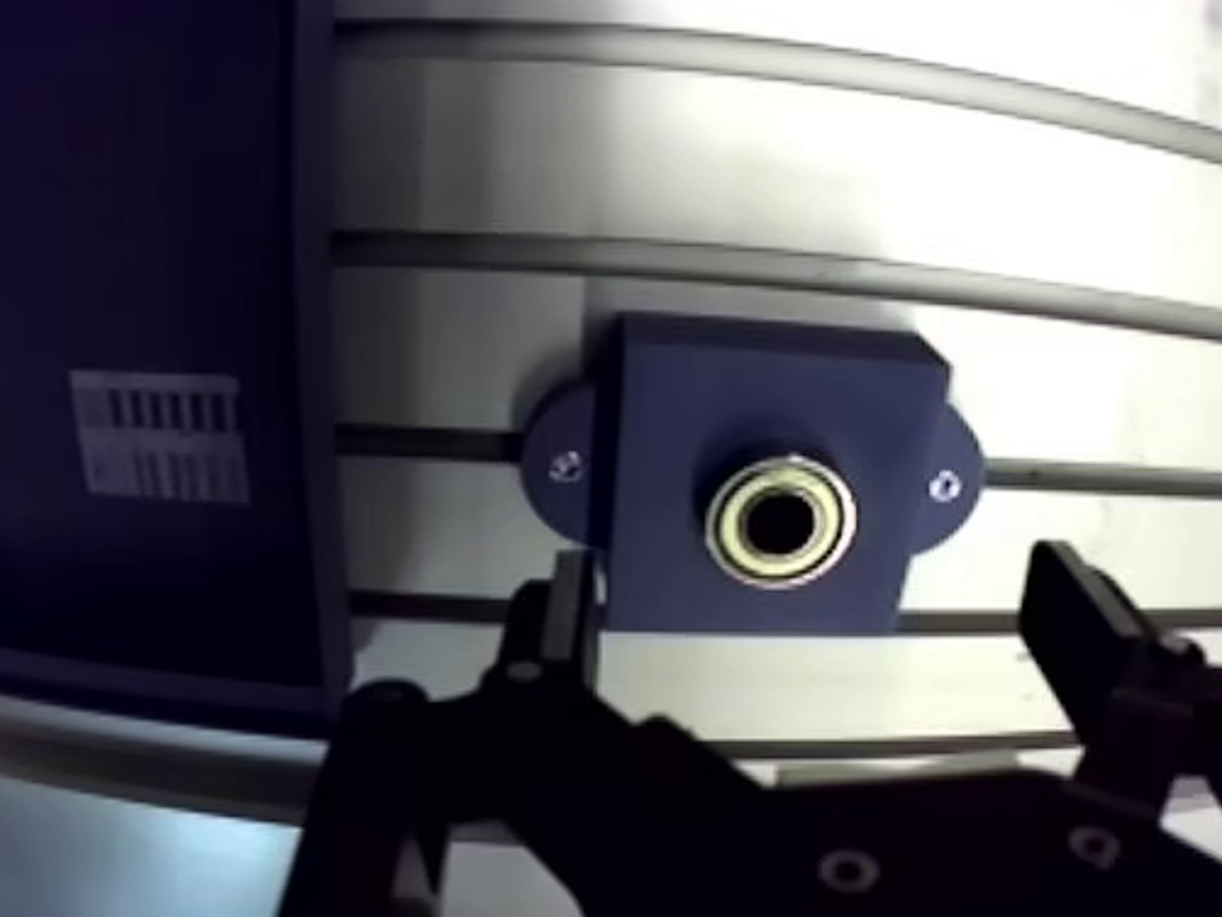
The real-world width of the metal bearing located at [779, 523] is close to 34mm.
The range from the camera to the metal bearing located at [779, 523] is 213mm.
